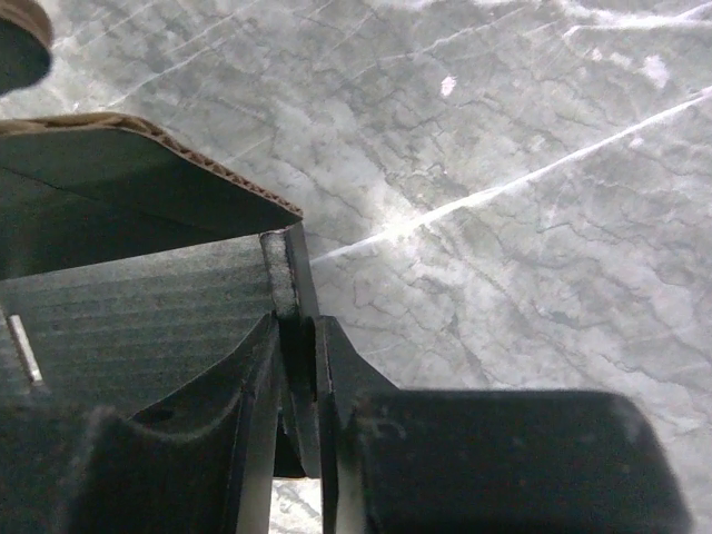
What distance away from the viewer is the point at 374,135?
0.148 m

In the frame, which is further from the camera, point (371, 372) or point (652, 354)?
point (652, 354)

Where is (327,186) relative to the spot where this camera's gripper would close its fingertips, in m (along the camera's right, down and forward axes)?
(0.008, -0.044, 0.006)

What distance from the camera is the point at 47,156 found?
0.061 m

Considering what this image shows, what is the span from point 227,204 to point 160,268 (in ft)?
0.248

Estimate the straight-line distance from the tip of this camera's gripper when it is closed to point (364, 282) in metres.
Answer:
0.028

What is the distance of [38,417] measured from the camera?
3.2 centimetres

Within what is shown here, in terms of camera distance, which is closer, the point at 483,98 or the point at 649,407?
the point at 483,98

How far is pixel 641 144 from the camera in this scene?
0.142m

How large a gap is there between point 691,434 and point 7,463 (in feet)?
0.637

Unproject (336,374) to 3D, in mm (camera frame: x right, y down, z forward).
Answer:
(-4, 21, 93)

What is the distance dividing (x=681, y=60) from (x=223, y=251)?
5.53 inches

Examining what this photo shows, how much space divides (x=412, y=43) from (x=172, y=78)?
7.5cm

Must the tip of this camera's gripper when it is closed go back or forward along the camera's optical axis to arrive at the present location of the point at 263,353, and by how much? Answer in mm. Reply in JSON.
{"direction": "back", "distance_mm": 42}

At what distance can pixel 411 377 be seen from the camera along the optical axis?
0.561ft

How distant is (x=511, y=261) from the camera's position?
15.5cm

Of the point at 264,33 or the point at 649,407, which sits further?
the point at 649,407

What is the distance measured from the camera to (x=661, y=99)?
138 mm

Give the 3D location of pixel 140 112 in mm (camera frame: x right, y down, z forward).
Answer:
(-71, -51, 154)

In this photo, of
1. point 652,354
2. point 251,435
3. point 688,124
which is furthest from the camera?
point 652,354

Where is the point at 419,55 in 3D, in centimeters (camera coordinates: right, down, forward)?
(1.8, -6.1, 14.1)

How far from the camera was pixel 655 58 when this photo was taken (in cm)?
13.5

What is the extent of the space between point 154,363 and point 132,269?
1.43 inches

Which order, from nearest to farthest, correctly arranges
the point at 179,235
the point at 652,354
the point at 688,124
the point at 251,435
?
the point at 251,435
the point at 179,235
the point at 688,124
the point at 652,354

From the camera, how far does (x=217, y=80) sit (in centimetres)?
14.8

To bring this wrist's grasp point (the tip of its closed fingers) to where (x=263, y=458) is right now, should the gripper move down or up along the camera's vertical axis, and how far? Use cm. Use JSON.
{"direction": "down", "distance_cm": 2.0}

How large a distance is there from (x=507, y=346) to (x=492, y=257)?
3.1cm
